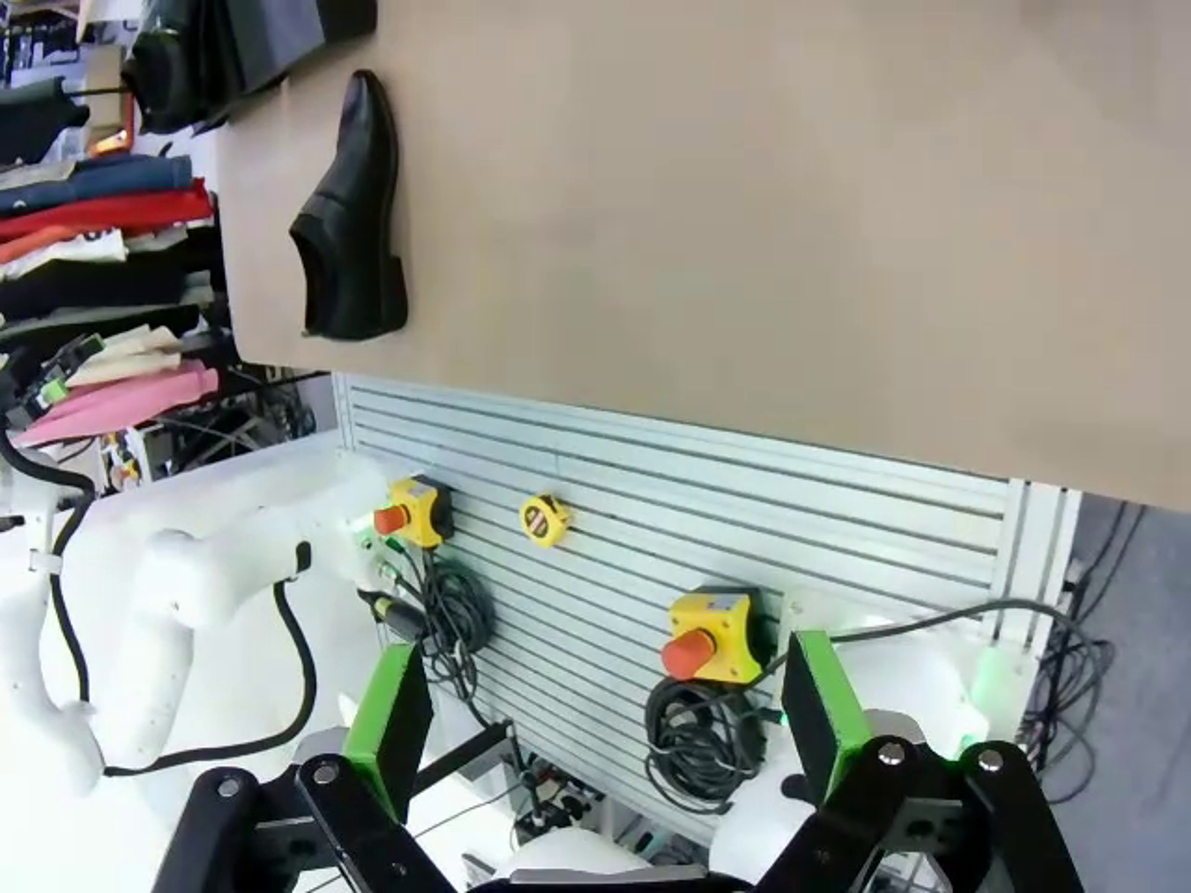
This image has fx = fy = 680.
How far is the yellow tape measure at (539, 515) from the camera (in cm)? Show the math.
Physical size: about 5.8 cm
Opposite edges: (526, 502), (560, 536)
Size in the image = sqrt((560 - 526)^2 + (536 - 502)^2) = 48 px
Depth = focal length * physical size / size in the image = 680 * 5.8 / 48 = 82.2 cm
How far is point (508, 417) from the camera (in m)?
0.80
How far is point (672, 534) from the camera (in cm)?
68.3
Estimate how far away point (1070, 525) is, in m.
0.41
